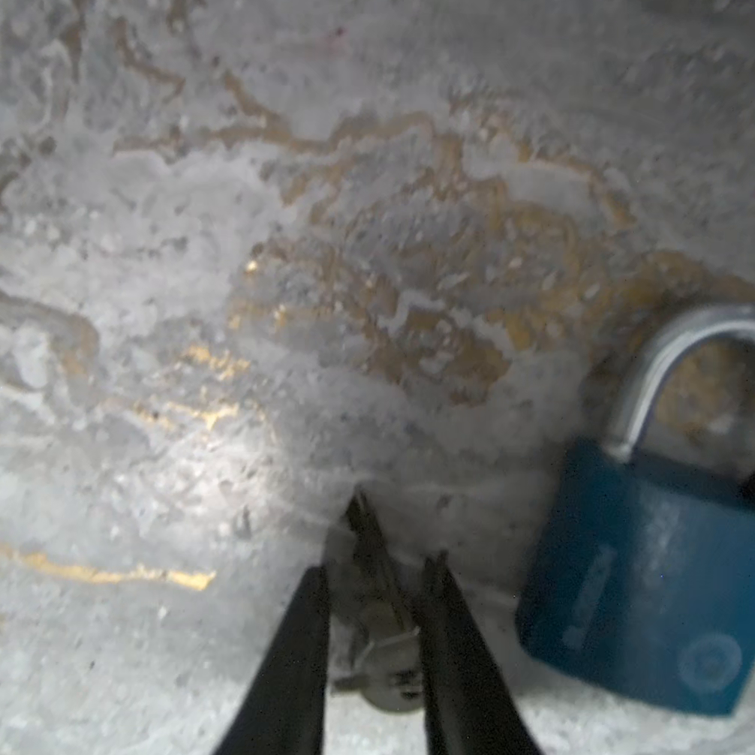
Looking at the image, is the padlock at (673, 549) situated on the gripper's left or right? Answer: Right, judging by the image.
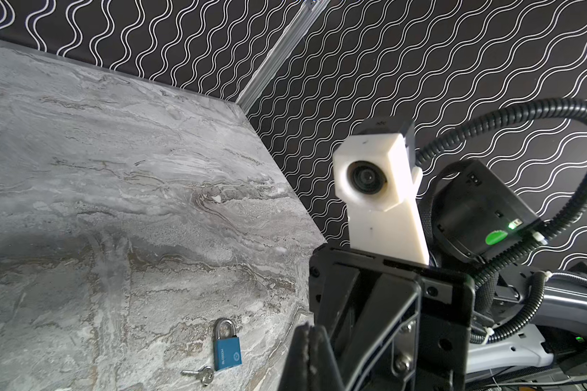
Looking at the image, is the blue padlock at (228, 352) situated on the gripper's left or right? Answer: Left, judging by the image.
